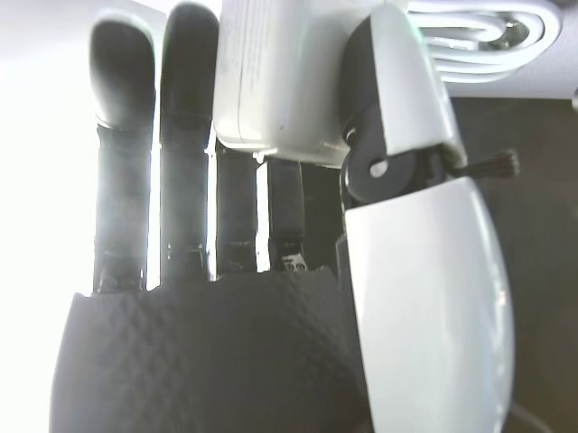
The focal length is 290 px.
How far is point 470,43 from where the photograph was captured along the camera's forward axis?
17.2 cm

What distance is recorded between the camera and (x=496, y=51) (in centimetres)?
17.1
